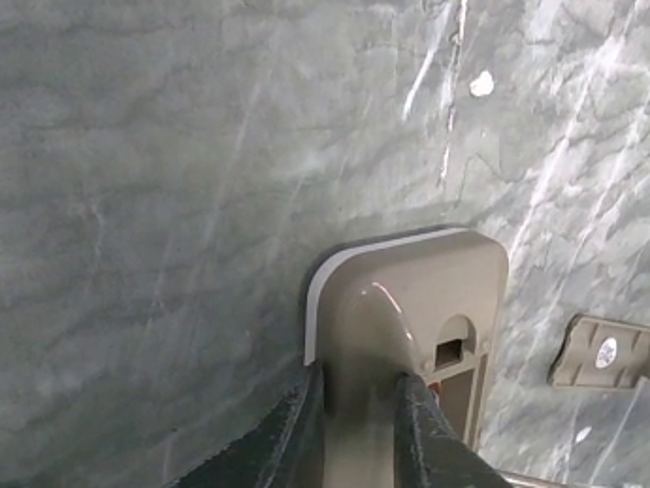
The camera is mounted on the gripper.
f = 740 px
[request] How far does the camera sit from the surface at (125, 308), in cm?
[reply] Roughly 13.1 cm from the viewpoint.
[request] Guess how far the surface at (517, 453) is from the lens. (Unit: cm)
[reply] 22.5 cm.
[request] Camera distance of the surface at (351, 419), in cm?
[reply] Approximately 15.1 cm.
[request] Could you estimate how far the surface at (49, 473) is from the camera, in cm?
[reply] Its depth is about 13.3 cm.
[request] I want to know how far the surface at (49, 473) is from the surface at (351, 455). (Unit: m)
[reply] Looks like 0.059 m.
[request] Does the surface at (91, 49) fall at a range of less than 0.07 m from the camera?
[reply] no
